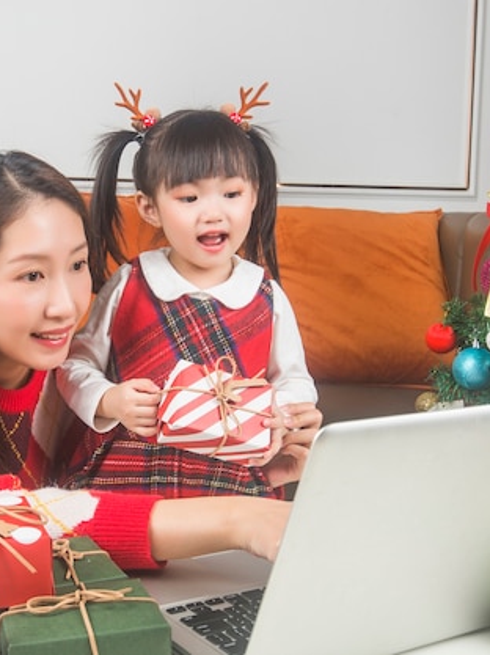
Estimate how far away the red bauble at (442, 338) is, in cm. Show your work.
Edges: (440, 322), (440, 354)
Actual span ~ 7.8 cm
Span in the image = 354 - 322 = 32 px
Focal length ~ 910 px
Distance = focal length * actual span / span in the image = 910 * 7.8 / 32 = 221.8 cm
